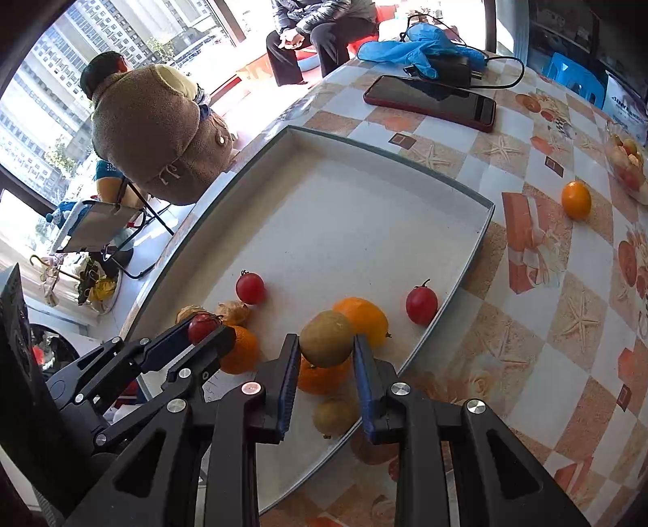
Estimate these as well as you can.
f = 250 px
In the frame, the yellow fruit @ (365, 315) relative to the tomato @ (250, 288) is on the right.
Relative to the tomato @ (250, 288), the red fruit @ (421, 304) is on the right in the image.
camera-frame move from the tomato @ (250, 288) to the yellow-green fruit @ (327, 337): 56 mm right, 18 mm down and 72 mm back
